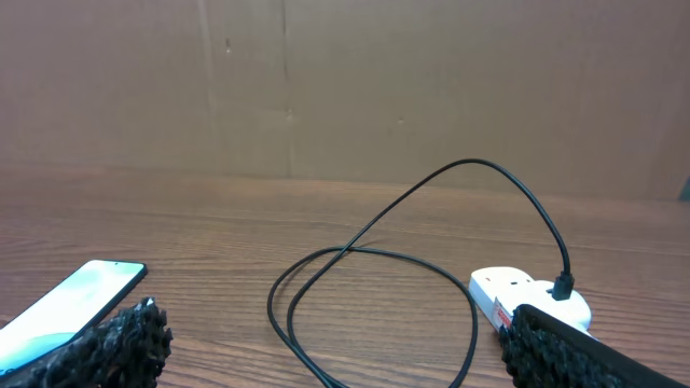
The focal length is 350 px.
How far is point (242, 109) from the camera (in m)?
0.617
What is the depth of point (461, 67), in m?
0.542
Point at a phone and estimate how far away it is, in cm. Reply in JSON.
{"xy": [76, 305], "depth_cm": 34.1}
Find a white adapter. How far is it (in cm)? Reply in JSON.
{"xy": [509, 280], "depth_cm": 35.4}
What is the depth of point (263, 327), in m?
0.331
